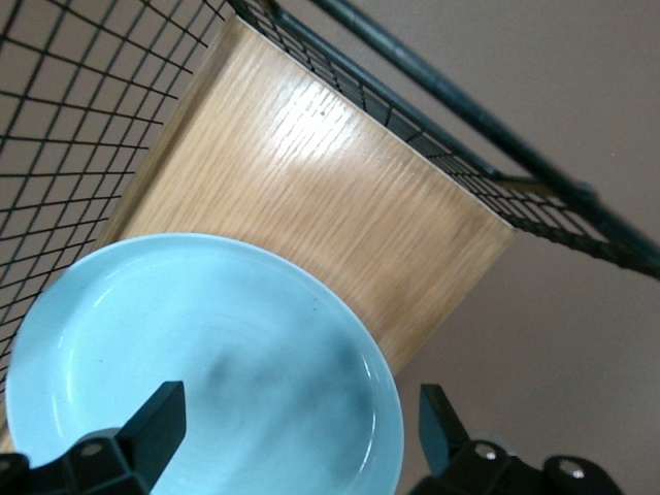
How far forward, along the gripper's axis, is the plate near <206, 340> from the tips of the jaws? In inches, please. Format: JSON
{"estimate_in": 0.7}
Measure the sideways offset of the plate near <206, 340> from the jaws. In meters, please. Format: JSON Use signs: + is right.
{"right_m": -0.046}
